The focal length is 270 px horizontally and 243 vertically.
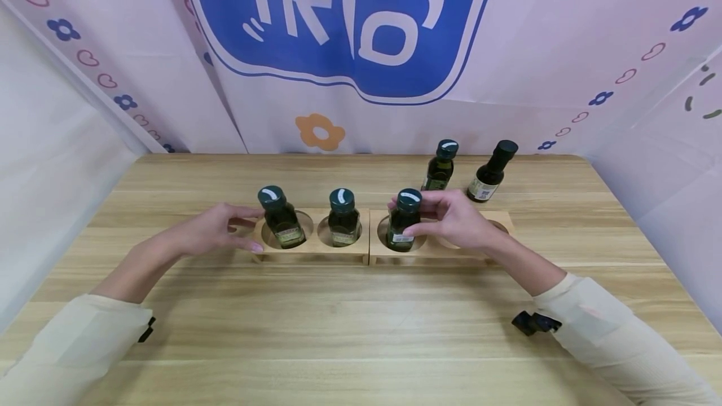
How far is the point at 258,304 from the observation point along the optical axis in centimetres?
40.0

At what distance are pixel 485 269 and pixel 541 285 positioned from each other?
126mm

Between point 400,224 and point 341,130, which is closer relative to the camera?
point 400,224

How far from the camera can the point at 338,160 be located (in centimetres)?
60.3

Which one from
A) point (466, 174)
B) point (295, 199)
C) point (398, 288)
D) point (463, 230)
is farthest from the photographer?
point (466, 174)

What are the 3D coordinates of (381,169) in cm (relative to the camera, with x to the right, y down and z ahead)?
(2.6, -8.3, 58.5)

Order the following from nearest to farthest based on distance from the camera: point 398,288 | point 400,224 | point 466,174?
1. point 400,224
2. point 398,288
3. point 466,174

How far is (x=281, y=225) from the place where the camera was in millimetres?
378

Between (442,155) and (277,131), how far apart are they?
34.5cm

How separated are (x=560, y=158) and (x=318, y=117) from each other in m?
0.552

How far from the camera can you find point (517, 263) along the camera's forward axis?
1.063 ft

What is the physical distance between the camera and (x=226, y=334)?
1.232 feet

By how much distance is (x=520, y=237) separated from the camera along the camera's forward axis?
1.591 feet

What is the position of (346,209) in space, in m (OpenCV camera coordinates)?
(-0.030, 0.008, 0.353)

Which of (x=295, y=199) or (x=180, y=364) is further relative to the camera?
(x=295, y=199)

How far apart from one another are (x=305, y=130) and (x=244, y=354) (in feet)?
1.447

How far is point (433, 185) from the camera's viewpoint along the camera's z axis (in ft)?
1.575

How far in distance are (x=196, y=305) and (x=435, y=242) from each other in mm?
368

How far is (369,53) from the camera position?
1.270 feet

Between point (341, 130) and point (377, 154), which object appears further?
point (377, 154)

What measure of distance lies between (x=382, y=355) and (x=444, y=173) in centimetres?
31.5

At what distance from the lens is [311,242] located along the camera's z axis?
408mm

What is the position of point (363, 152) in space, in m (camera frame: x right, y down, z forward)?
(-0.015, -0.128, 0.616)
